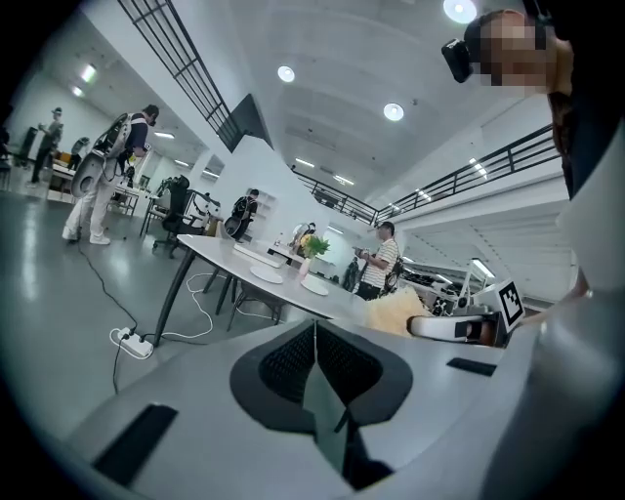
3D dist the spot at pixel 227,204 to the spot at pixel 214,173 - 1.5 m
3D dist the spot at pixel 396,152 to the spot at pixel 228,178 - 5.6 m
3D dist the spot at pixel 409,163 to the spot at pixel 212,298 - 6.1 m
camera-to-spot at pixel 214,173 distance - 4.3 m
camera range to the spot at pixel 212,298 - 1.4 m
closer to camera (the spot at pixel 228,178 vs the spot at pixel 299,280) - the spot at pixel 299,280
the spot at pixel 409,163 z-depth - 4.0 m
